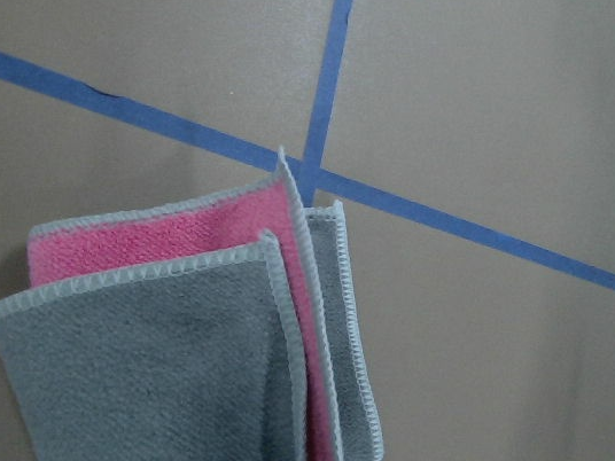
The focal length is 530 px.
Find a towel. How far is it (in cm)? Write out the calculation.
Position in the image: (156, 375)
Edge pixels: (29, 432), (305, 368)
Span in pixels = sqrt((305 - 29)^2 + (432 - 368)^2) = 283 px
True span ≈ 9.9 cm
Distance = focal length * true span / span in pixels = 530 * 9.9 / 283 = 18.5 cm
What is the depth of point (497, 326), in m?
0.300
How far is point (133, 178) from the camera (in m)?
0.219
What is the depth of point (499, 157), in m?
0.309
